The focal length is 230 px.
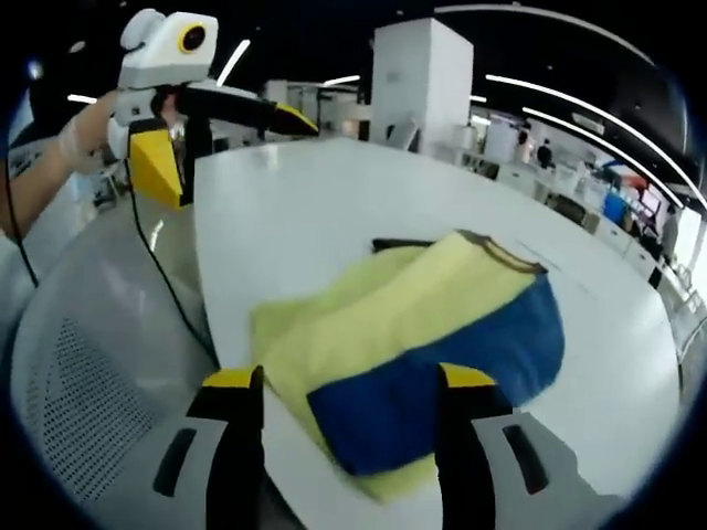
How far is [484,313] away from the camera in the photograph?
0.827 ft

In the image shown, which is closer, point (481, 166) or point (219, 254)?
point (219, 254)

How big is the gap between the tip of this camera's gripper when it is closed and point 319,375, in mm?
79

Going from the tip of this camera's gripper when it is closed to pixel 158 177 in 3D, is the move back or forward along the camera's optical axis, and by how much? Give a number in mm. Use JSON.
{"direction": "back", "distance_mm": 60}

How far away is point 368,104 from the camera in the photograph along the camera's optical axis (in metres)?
2.951

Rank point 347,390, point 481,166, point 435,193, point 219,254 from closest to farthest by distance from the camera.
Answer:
point 347,390 → point 219,254 → point 435,193 → point 481,166

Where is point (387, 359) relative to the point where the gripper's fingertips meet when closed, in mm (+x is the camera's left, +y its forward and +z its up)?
(-23, 74, -31)

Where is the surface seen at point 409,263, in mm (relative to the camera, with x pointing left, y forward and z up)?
(-74, 286, 3)

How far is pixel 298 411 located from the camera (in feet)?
0.523

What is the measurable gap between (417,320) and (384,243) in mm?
145

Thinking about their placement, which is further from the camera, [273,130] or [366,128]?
[366,128]

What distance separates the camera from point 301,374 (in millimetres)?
185

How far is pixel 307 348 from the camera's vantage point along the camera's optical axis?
0.644 ft

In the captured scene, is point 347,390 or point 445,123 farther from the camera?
point 445,123

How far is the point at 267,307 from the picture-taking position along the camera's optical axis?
24.5cm

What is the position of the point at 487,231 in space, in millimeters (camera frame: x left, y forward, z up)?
(-306, 453, 77)

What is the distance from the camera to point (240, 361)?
0.632ft

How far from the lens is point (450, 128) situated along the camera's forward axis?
8.494ft

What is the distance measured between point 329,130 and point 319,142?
6637 mm

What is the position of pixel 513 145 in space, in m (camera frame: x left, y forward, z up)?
(-1.730, 1.790, 1.279)

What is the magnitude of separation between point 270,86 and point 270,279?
791.5 centimetres

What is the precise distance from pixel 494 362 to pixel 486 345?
0.028m

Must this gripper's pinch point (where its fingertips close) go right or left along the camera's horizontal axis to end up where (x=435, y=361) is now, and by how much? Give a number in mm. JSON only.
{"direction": "right", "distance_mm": 69}

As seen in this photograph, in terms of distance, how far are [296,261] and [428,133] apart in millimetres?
2872

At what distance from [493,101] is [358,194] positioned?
27.547 feet

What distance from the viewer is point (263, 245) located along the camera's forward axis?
35.9 cm

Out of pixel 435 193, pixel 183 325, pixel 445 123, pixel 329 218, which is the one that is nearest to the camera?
pixel 183 325
